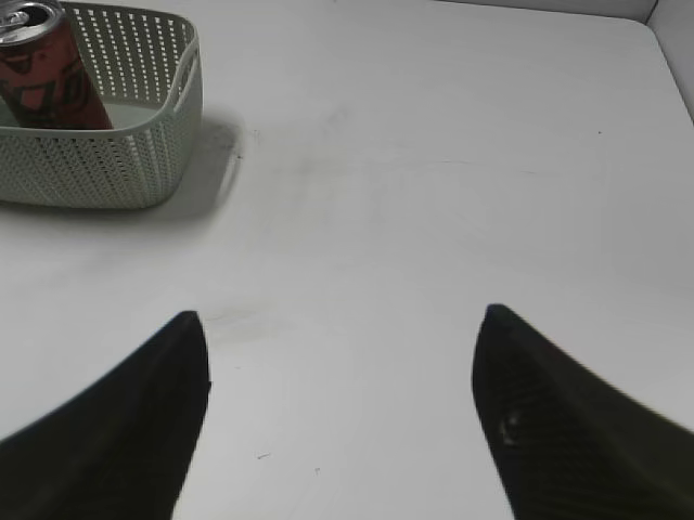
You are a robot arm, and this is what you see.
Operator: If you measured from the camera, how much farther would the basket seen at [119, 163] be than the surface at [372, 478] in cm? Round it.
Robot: 6cm
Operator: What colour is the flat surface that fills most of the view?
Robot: The surface is a pale whitish grey.
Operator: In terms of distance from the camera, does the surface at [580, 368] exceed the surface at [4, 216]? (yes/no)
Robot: No
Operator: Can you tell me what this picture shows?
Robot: A dark red drink can sits in a grey perforated basket at the upper left of a mostly bare, pale surface, with two dark gripper fingers in the foreground.
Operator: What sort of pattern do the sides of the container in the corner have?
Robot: Rows of small holes
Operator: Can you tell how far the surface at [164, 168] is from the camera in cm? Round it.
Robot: 37cm
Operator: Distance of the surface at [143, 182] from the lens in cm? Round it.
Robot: 36cm
